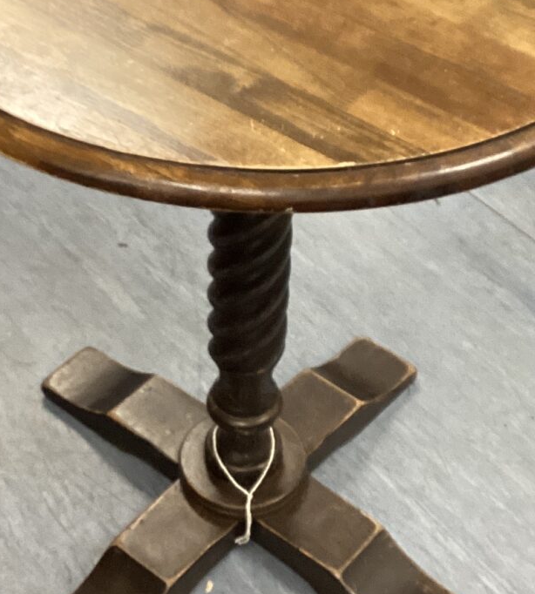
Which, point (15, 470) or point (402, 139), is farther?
point (15, 470)

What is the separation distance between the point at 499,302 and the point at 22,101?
101 centimetres

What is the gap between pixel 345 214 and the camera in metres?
1.90

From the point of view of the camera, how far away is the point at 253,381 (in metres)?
1.30

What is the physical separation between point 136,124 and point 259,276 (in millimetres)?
360

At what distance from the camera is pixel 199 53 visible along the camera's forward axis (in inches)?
34.9

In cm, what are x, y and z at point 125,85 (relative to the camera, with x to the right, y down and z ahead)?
(-10, -15, 86)

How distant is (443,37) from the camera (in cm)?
90

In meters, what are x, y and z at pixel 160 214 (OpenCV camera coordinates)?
(-0.16, -0.12, 1.85)

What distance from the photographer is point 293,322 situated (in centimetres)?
171

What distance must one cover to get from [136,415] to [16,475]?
16cm

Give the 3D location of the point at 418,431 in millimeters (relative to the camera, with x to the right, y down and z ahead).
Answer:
(186, 165, 1587)

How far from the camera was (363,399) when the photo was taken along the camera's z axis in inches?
61.8

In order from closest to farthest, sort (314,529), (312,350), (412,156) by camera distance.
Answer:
1. (412,156)
2. (314,529)
3. (312,350)

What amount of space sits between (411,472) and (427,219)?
0.45 meters

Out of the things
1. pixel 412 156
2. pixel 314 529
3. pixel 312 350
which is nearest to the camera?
pixel 412 156

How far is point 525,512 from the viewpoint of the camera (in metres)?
1.50

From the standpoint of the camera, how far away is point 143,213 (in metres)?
1.85

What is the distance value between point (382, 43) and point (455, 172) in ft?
0.43

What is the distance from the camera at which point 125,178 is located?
2.66 ft

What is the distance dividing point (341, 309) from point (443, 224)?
0.23m

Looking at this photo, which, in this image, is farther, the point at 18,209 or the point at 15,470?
the point at 18,209

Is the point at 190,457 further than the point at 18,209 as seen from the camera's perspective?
No
